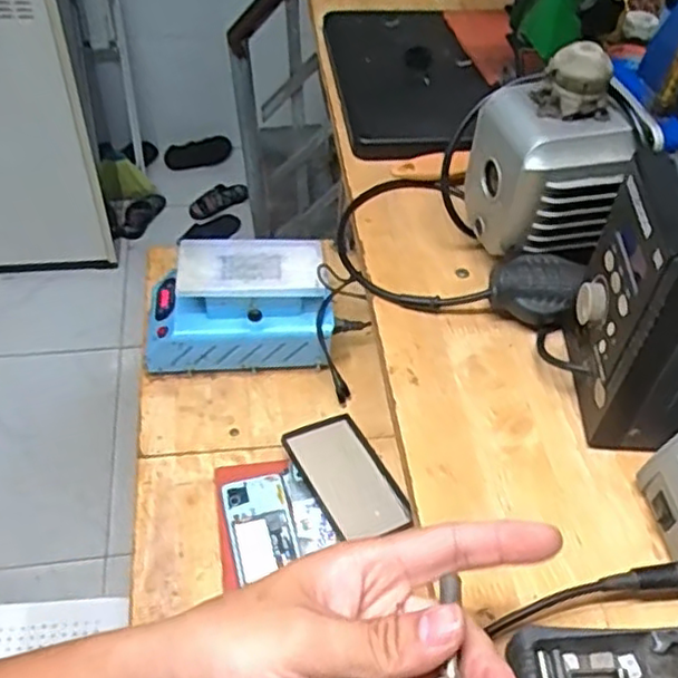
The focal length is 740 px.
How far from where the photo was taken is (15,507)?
5.163 ft

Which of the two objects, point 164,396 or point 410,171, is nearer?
point 410,171

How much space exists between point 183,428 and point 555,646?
65.3 cm

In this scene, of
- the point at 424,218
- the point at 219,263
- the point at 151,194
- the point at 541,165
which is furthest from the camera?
the point at 151,194

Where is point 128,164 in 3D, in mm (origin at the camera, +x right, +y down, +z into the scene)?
(-613, -508, 2204)

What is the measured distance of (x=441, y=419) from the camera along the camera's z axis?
0.492 meters

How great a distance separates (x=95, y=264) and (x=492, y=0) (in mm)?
1484

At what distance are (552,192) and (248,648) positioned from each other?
0.362m

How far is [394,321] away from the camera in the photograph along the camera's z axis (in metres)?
0.546

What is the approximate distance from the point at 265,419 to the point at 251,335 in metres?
0.113

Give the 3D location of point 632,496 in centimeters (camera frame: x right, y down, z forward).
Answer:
(18.7, 10.0, 45.9)

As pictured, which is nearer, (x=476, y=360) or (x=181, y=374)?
(x=476, y=360)

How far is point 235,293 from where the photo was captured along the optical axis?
3.081 feet

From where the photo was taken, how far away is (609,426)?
0.461 meters

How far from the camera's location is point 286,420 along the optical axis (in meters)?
0.970

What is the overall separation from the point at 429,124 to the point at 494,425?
0.347 m

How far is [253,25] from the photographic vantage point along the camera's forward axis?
1.422 m

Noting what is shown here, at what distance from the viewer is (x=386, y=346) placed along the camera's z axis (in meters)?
0.531

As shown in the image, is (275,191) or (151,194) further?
(151,194)

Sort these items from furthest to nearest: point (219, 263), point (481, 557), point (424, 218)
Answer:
1. point (219, 263)
2. point (424, 218)
3. point (481, 557)

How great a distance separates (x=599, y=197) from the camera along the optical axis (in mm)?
504

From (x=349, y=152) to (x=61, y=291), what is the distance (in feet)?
4.930

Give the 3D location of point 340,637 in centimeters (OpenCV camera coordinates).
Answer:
(0.1, 10.8, 26.5)
